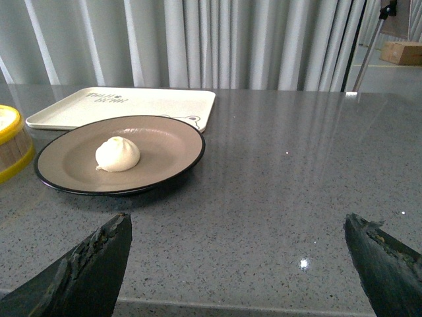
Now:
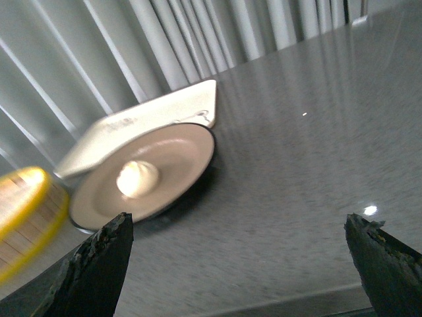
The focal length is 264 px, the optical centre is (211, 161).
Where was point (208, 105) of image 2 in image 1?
[202, 113]
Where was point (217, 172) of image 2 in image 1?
[195, 175]
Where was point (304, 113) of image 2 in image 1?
[287, 152]
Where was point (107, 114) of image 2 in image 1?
[98, 85]
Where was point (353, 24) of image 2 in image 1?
[346, 94]
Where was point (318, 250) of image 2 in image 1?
[268, 272]
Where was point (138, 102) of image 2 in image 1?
[134, 85]
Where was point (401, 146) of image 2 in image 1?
[359, 207]
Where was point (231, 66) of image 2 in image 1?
[233, 87]
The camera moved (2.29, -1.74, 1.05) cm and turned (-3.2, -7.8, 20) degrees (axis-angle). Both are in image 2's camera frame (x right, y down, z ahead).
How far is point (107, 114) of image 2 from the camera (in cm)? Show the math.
In image 1: (98, 85)
Lens distortion: small
With the camera's turn undone = (98, 85) rotated by (3.2, 7.8, -20) degrees = (116, 109)
Disparity in x = 116 - 107 = 9 px, too small to triangulate
Depth by eye ≈ 85.2 cm
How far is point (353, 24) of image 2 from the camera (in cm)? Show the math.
In image 1: (346, 94)
Lens distortion: small
With the camera's turn undone = (346, 94) rotated by (3.2, 7.8, -20) degrees = (360, 19)
Disparity in x = 360 - 353 = 7 px, too small to triangulate
Depth by eye ≈ 67.2 cm
